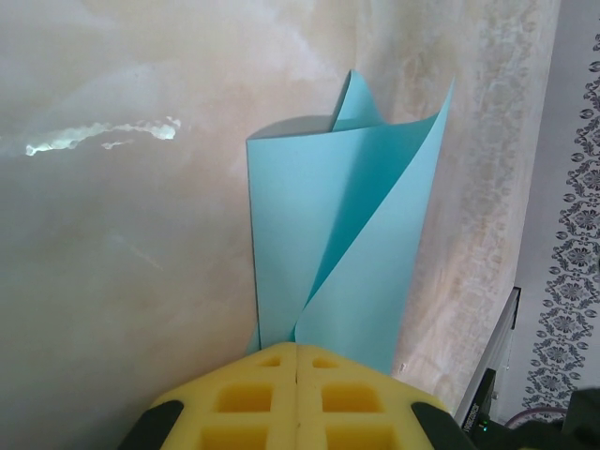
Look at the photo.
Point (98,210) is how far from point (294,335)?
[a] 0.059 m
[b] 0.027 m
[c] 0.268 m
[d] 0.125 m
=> a
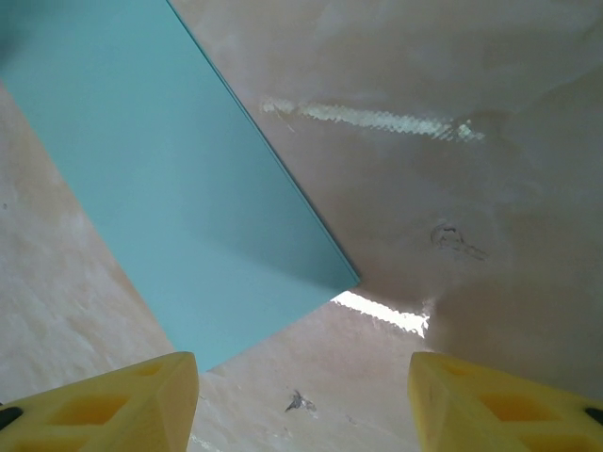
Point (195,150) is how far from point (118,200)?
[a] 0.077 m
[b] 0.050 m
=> b
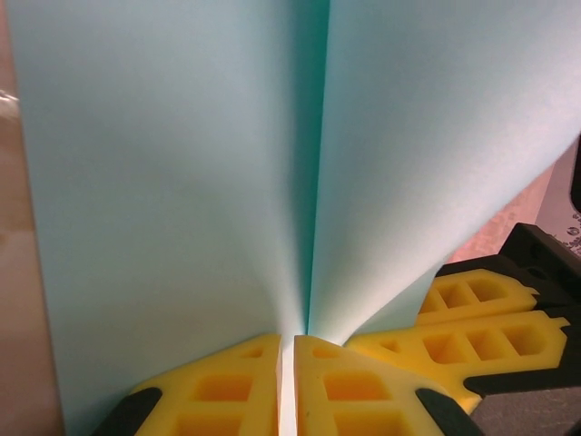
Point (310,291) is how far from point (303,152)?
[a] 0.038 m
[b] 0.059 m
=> a
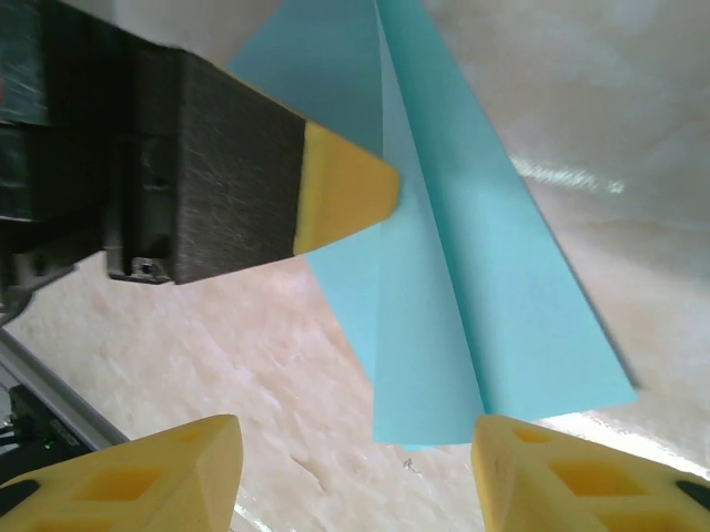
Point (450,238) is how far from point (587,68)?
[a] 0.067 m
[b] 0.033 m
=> a
